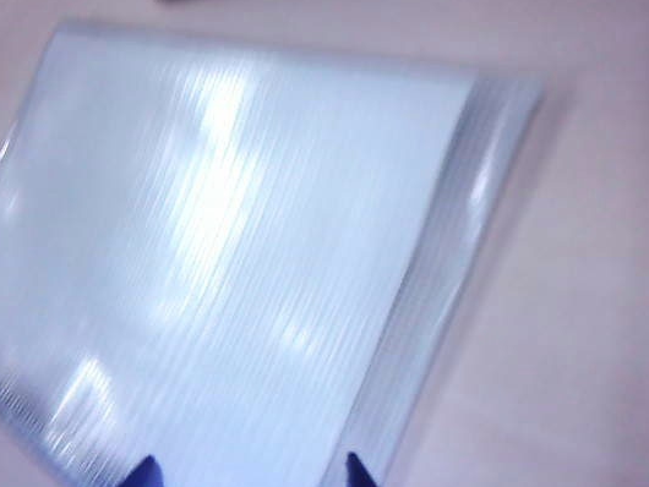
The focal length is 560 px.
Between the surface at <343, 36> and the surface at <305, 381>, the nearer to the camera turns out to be the surface at <305, 381>.
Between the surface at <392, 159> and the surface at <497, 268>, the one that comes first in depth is the surface at <497, 268>.
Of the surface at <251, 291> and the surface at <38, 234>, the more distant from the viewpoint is the surface at <38, 234>.
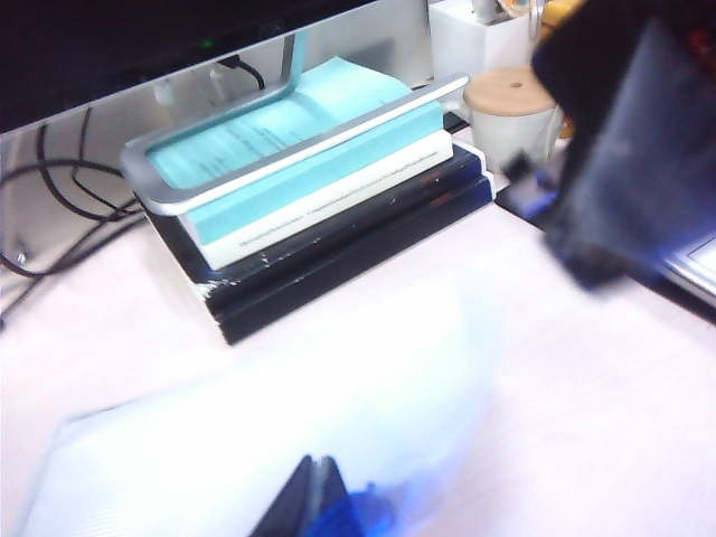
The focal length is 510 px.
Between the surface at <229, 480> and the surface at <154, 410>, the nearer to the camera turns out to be the surface at <229, 480>.
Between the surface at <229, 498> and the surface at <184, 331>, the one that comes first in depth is the surface at <229, 498>.
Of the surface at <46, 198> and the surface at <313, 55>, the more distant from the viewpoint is the surface at <313, 55>.
